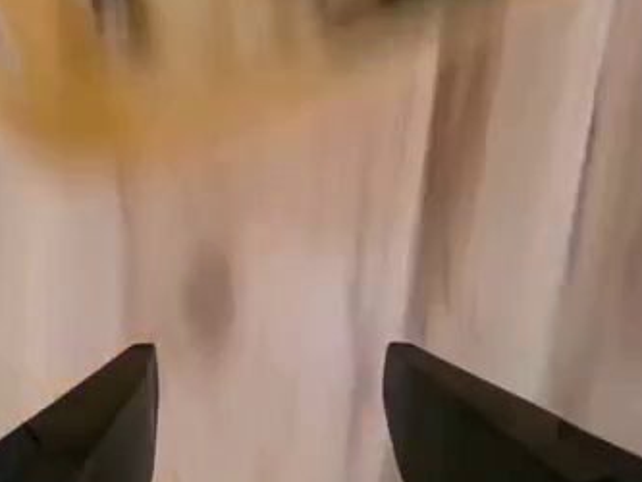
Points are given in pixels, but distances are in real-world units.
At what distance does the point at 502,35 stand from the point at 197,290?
4.69 inches

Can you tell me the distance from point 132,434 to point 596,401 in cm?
16.6

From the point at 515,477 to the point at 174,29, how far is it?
16.7 cm

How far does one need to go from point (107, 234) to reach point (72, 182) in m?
0.02

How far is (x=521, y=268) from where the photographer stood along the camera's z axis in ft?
0.65

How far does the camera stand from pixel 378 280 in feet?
0.67

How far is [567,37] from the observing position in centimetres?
18.8

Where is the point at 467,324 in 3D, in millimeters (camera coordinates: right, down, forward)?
(44, 26, 203)

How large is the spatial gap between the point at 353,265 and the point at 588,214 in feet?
0.22

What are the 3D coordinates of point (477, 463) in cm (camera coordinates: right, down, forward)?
(1.8, 2.7, 7.8)

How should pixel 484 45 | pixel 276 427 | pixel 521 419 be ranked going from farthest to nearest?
pixel 276 427, pixel 484 45, pixel 521 419

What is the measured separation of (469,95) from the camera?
192 mm

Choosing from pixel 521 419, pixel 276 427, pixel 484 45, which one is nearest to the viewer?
pixel 521 419

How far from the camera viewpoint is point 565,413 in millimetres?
206

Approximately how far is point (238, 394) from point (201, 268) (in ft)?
0.15

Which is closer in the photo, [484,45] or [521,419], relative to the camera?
[521,419]

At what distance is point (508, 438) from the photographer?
73mm

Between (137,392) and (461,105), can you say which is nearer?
(137,392)

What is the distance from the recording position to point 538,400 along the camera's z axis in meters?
0.21

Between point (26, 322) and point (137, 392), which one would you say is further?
point (26, 322)

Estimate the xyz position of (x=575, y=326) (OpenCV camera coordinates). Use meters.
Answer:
(0.075, 0.026, 0.201)

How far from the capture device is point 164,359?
0.21 meters

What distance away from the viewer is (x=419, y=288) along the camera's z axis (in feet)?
0.66
